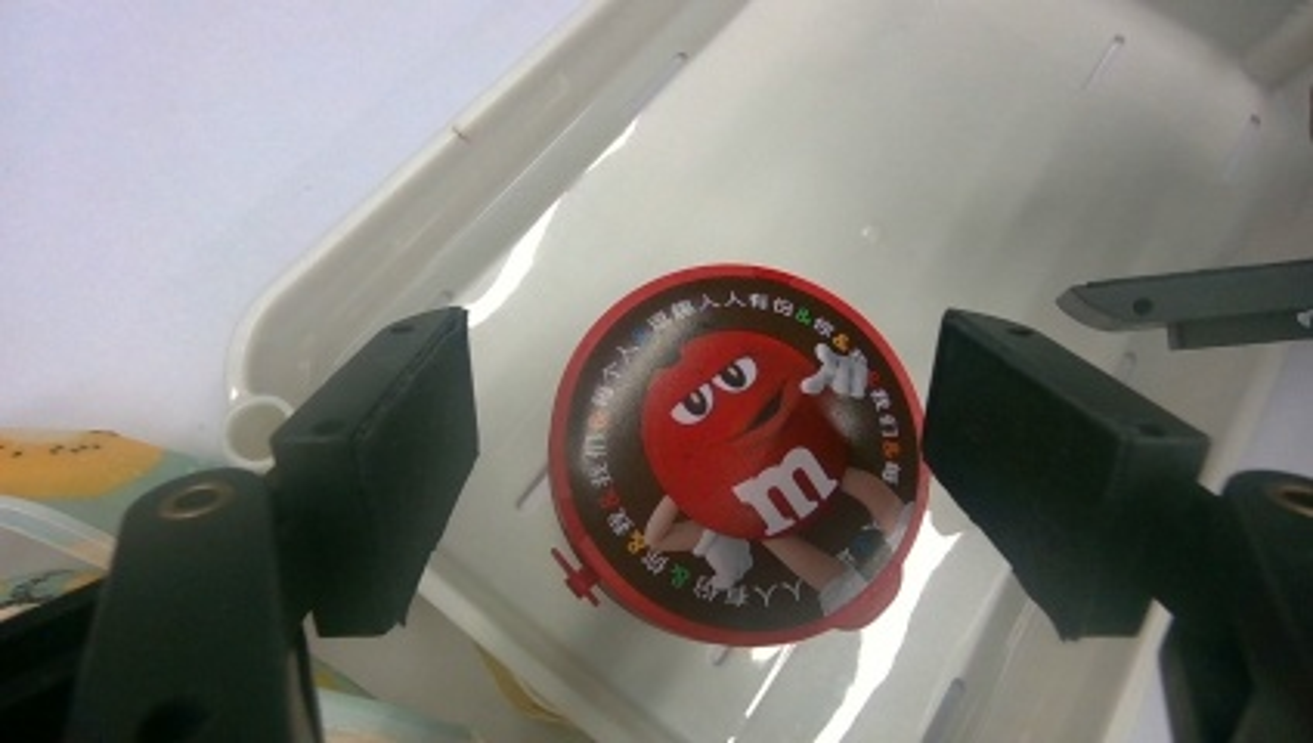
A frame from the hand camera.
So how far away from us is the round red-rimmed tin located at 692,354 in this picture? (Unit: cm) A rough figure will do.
roughly 11 centimetres
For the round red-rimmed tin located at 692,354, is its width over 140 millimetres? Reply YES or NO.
NO
